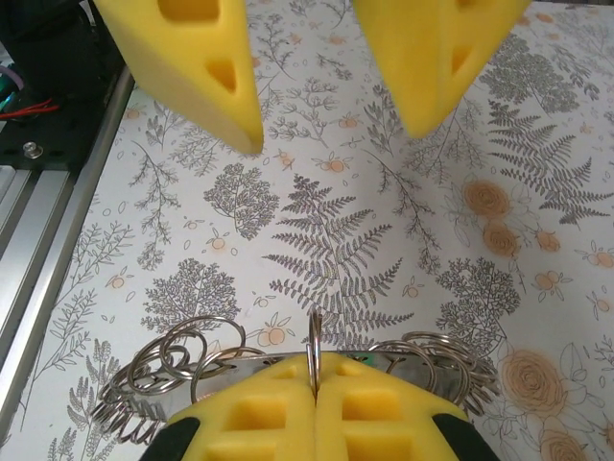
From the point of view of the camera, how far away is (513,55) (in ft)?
1.450

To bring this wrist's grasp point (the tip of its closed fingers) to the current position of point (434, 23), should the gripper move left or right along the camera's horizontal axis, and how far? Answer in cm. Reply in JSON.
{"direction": "right", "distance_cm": 2.5}

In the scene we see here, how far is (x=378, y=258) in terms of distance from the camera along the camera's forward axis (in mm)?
278

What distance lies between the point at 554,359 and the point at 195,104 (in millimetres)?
275

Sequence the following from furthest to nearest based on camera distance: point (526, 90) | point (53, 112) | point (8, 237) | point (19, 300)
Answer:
point (526, 90) → point (53, 112) → point (8, 237) → point (19, 300)

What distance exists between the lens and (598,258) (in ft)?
0.957

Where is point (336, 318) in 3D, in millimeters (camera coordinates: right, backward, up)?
(18, -251, -59)

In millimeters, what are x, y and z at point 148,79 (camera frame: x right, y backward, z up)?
(-33, -77, 31)

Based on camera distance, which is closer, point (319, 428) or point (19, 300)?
point (319, 428)

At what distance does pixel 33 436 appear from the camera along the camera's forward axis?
0.665 feet

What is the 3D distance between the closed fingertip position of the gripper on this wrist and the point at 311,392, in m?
0.022

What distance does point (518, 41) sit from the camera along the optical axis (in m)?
0.460

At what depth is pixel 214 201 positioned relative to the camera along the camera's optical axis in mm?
296

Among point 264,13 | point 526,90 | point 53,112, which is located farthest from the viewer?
point 264,13

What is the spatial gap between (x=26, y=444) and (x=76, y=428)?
0.080 feet

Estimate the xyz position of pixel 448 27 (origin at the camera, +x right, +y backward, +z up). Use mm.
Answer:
(29, -77, 42)

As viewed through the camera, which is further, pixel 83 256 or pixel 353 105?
pixel 353 105

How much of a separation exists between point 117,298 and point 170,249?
0.156 ft

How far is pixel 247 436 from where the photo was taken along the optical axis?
2.31 inches

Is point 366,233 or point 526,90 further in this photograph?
point 526,90

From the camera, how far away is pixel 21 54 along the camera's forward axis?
0.289 metres

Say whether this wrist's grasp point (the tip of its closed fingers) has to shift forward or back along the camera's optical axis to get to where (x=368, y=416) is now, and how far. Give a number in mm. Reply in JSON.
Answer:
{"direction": "back", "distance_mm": 21}

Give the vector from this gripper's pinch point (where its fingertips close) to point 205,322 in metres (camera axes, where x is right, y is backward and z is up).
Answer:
(-0.069, -0.150, -0.024)

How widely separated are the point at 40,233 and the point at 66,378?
4.44 inches

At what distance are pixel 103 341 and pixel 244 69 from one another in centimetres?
22.3

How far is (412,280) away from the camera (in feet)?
0.885

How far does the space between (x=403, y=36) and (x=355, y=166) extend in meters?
0.237
